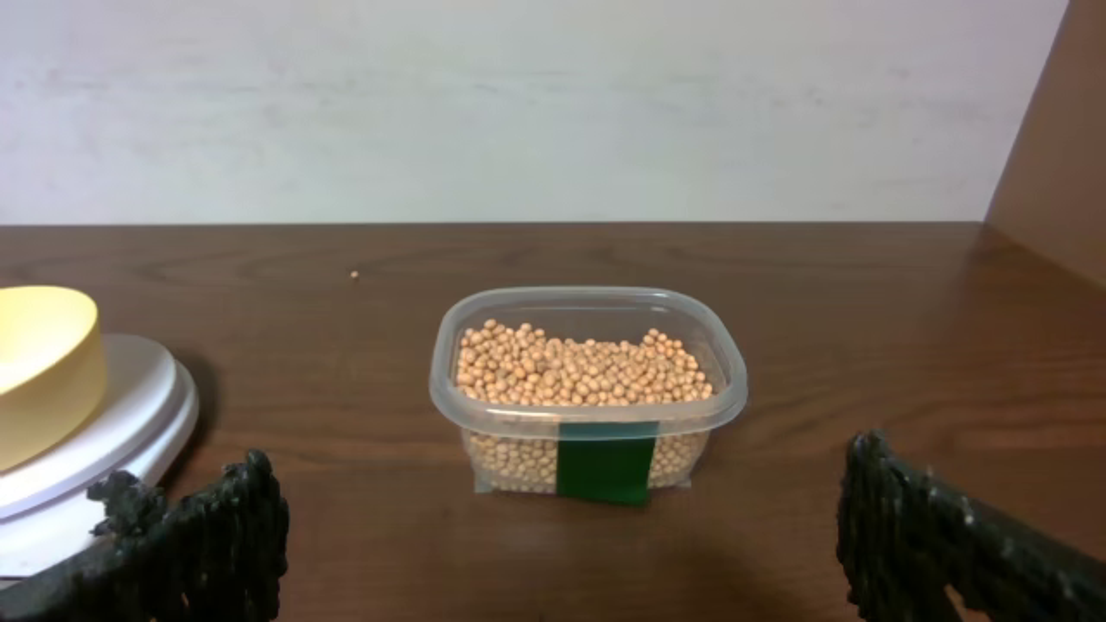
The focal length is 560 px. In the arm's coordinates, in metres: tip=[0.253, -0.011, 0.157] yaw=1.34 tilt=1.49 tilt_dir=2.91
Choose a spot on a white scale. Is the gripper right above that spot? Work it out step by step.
White scale: at (132, 434)
Spot straight below the gripper: below the picture
Offset right in the picture ≈ -0.215 m
Offset up in the picture ≈ 0.151 m
Picture right, in the arm's axes = (cos(yaw), sin(yaw)) = (cos(1.34), sin(1.34)) = (0.229, 0.973)
Picture up, in the arm's axes = (-sin(yaw), cos(yaw)) = (-0.973, 0.229)
Move = offset right * picture right + offset up * picture up = -0.215 * (0.229, 0.973) + 0.151 * (-0.973, 0.229) = (-0.196, -0.175) m
New position = tip + move = (0.253, -0.011) + (-0.196, -0.175) = (0.057, -0.186) m
Length of the move = sqrt((-0.196)^2 + (-0.175)^2) = 0.263 m
Lined up (within 0.02 m)? 0.263 >= 0.02, so no
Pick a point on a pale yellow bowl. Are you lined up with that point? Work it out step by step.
Pale yellow bowl: at (52, 351)
Spot straight below the gripper: below the picture
Offset right in the picture ≈ -0.244 m
Offset up in the picture ≈ 0.158 m
Picture right, in the arm's axes = (cos(yaw), sin(yaw)) = (cos(1.34), sin(1.34)) = (0.229, 0.973)
Picture up, in the arm's axes = (-sin(yaw), cos(yaw)) = (-0.973, 0.229)
Move = offset right * picture right + offset up * picture up = -0.244 * (0.229, 0.973) + 0.158 * (-0.973, 0.229) = (-0.210, -0.201) m
New position = tip + move = (0.253, -0.011) + (-0.210, -0.201) = (0.043, -0.212) m
Length of the move = sqrt((-0.210)^2 + (-0.201)^2) = 0.291 m
Lined up (within 0.02 m)? 0.291 >= 0.02, so no
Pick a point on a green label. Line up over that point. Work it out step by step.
Green label: at (600, 465)
Spot straight below the gripper: below the picture
Offset right in the picture ≈ 0.026 m
Offset up in the picture ≈ 0.139 m
Picture right, in the arm's axes = (cos(yaw), sin(yaw)) = (cos(1.34), sin(1.34)) = (0.229, 0.973)
Picture up, in the arm's axes = (-sin(yaw), cos(yaw)) = (-0.973, 0.229)
Move = offset right * picture right + offset up * picture up = 0.026 * (0.229, 0.973) + 0.139 * (-0.973, 0.229) = (-0.129, 0.057) m
New position = tip + move = (0.253, -0.011) + (-0.129, 0.057) = (0.124, 0.046) m
Length of the move = sqrt((-0.129)^2 + 0.057^2) = 0.141 m
Lined up before the move (within 0.02 m)? 0.141 >= 0.02, so no
